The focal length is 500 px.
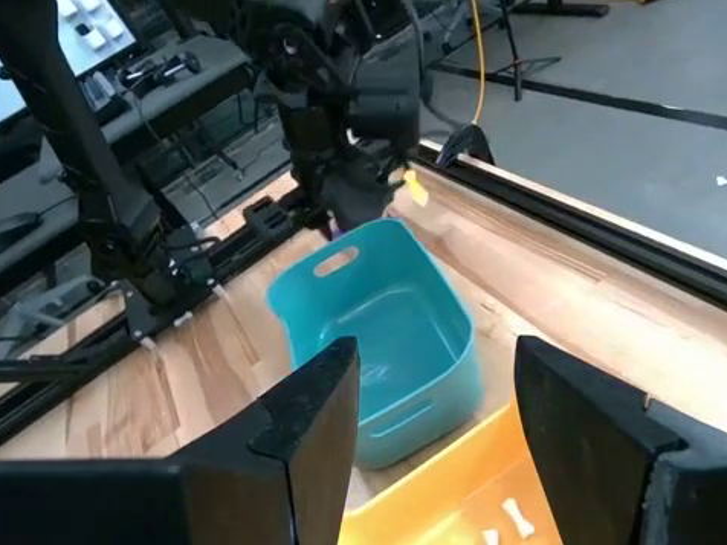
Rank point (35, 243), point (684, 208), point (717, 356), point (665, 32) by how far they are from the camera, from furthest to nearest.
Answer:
1. point (665, 32)
2. point (684, 208)
3. point (35, 243)
4. point (717, 356)

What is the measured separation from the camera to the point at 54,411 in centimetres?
63.1

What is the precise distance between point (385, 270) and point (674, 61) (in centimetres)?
227.9

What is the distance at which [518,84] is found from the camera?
2.478 m

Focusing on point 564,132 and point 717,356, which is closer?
point 717,356

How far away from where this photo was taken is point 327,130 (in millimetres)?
453

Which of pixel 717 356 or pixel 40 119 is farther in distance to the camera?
pixel 40 119

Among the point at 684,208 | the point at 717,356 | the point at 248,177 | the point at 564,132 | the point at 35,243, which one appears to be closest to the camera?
the point at 717,356

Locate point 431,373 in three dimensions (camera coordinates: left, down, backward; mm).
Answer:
(-58, 85, -413)

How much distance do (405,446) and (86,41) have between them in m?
2.973

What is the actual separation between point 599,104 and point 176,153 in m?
2.743

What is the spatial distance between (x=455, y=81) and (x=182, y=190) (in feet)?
6.364

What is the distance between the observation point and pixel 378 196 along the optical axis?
1.652 feet

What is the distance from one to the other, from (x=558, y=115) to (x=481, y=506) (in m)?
2.196

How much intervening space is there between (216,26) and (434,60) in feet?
10.252

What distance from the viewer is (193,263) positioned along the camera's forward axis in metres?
0.677

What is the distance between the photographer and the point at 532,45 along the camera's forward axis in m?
2.785

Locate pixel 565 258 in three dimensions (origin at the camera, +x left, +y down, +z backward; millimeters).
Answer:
(-187, -13, -441)

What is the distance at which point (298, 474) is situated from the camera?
0.061 metres

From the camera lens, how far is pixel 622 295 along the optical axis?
0.387 meters

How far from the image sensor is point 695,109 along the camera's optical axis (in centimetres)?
179.5

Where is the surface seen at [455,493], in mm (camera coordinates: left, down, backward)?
(-61, 146, -321)

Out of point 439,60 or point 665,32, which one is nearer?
point 665,32
